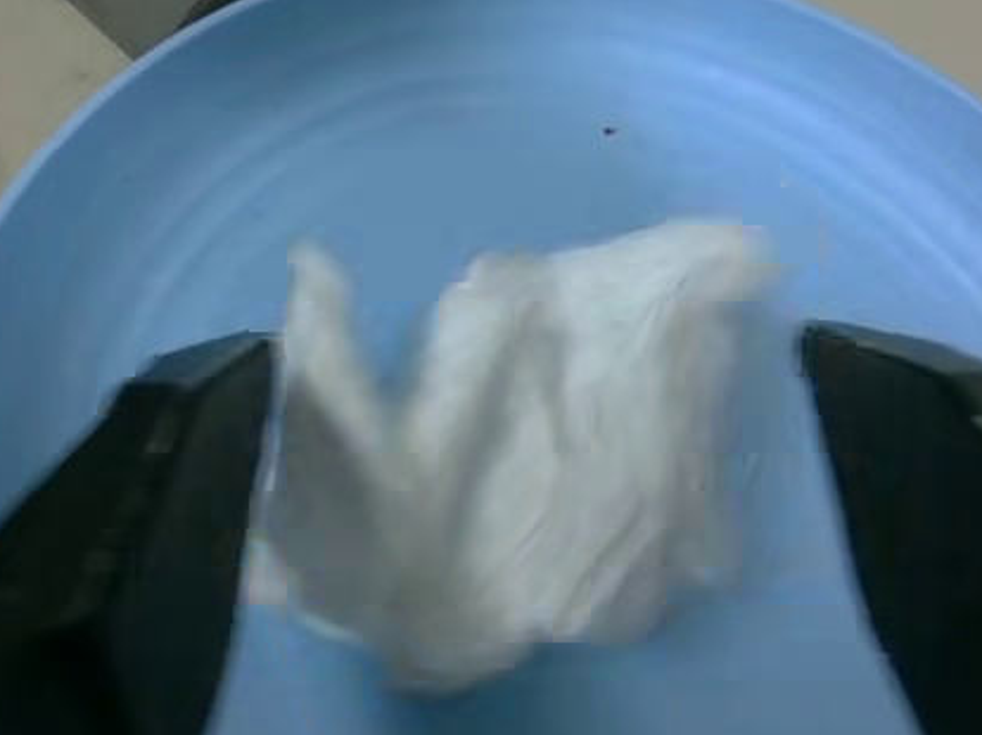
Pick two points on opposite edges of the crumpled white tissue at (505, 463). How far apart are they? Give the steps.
True size ≈ 5.1 cm
Opposite edges: (476, 679), (534, 254)
Size in pixels = sqrt((534 - 476)^2 + (679 - 254)^2) = 429 px
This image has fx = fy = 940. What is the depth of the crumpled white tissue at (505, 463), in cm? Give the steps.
Depth = focal length * true size / size in pixels = 940 * 5.1 / 429 = 11.2 cm
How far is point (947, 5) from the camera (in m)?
0.206
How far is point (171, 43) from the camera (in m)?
0.140
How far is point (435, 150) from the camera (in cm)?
16.0
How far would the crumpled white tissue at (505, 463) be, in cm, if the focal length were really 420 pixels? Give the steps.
Depth = focal length * true size / size in pixels = 420 * 5.1 / 429 = 5.0 cm
